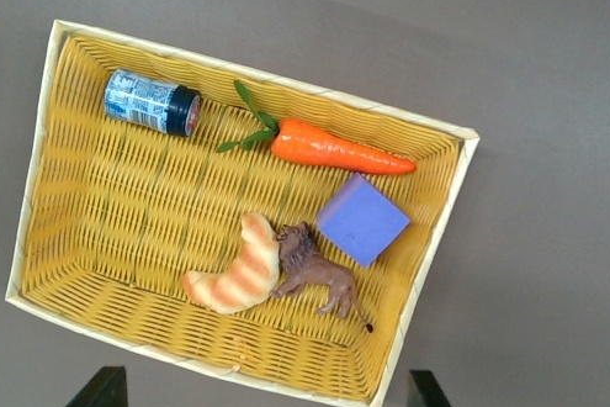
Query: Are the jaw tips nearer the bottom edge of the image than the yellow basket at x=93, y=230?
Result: yes
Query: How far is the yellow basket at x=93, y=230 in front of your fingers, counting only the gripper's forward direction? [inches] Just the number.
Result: 14.0
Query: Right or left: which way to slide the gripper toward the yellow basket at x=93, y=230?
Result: left
